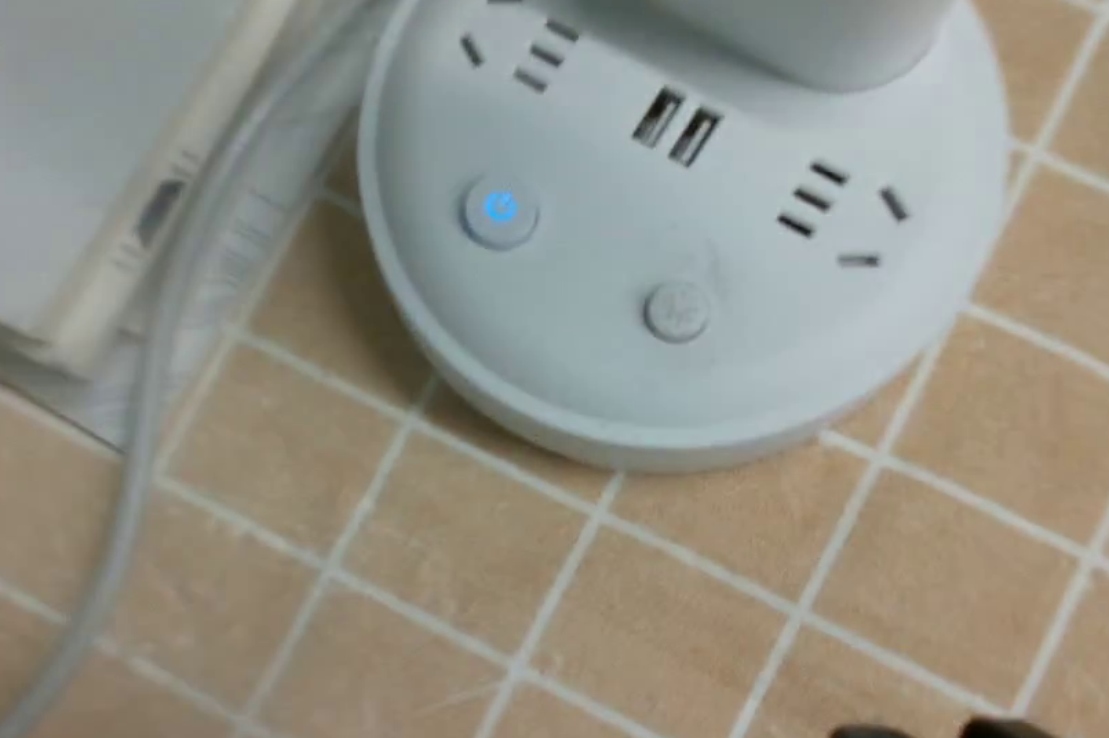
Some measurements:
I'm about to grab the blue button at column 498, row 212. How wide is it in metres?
0.016
